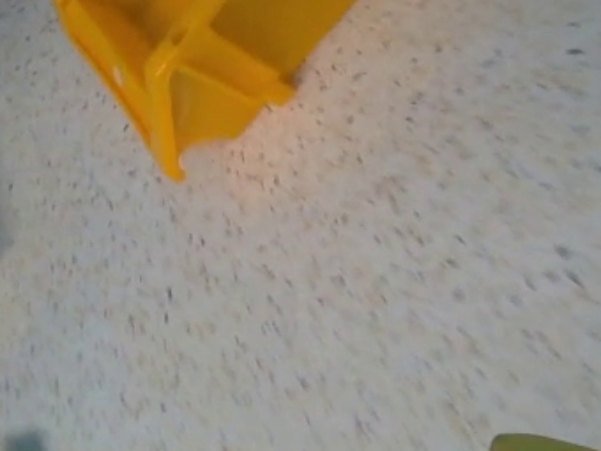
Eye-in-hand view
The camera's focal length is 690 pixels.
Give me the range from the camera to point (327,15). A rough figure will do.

28 cm

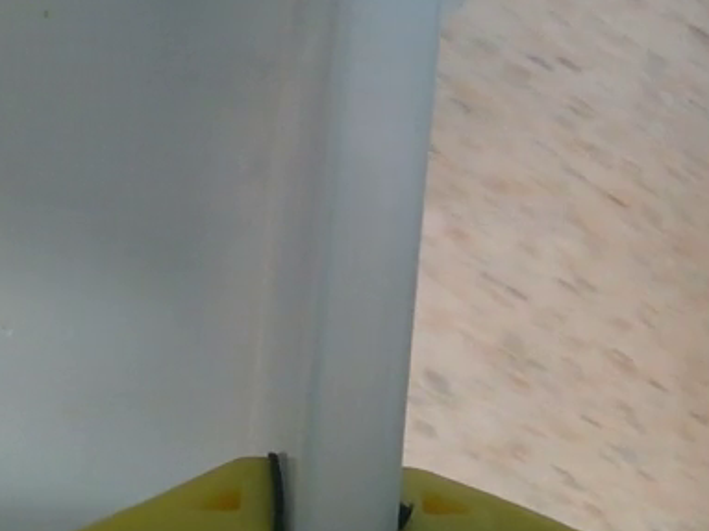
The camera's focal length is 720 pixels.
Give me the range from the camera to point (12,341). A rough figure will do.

13 cm

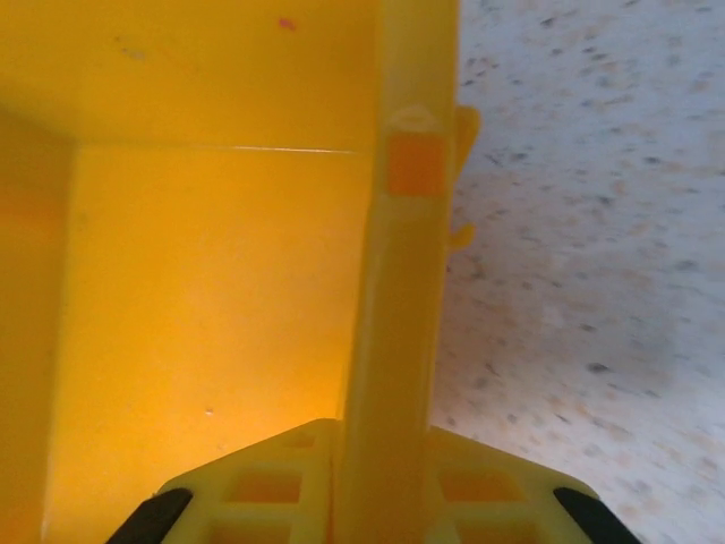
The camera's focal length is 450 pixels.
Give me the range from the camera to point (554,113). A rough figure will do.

11 cm

